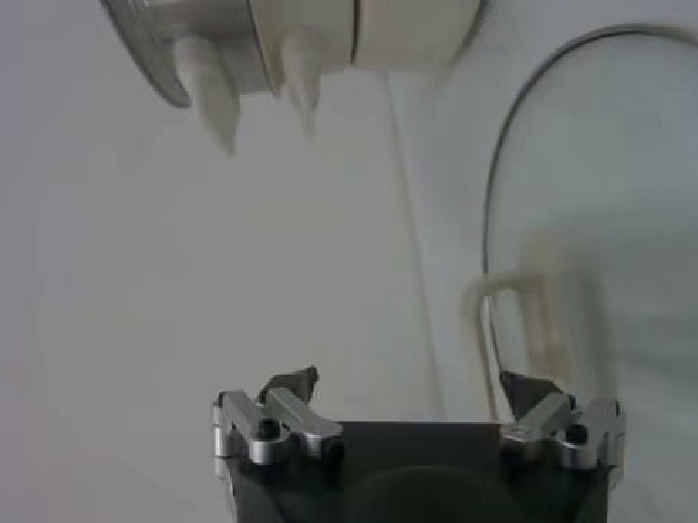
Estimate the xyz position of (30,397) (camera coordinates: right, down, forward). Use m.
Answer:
(-0.401, 0.172, 0.625)

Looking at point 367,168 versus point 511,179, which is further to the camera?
point 367,168

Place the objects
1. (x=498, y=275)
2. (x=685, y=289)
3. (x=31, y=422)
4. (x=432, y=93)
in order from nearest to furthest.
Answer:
(x=685, y=289) → (x=498, y=275) → (x=432, y=93) → (x=31, y=422)

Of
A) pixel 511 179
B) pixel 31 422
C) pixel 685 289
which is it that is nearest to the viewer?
pixel 685 289

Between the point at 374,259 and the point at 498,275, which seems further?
the point at 374,259

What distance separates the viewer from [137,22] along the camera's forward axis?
255 millimetres

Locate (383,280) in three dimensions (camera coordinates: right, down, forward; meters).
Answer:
(0.048, 0.026, 0.636)

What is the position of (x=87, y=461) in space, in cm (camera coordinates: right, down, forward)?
(-33.4, 25.6, 62.7)

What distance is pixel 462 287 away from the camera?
467 millimetres

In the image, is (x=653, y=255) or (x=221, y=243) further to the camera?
(x=221, y=243)

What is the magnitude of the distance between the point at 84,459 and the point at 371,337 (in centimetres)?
39.9

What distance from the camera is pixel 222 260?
629mm

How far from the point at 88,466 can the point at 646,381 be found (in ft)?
2.18

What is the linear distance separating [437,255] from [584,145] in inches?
12.49

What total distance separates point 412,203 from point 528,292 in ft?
1.03

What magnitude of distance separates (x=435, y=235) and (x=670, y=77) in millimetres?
370

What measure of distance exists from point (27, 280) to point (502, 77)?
24.26 inches

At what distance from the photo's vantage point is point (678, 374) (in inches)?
7.36

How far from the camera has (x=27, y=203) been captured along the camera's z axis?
2.046ft

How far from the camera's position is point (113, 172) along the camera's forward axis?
0.62m

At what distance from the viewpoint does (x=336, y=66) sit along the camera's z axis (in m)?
0.30

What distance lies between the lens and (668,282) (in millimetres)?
185

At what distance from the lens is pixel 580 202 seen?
0.24m
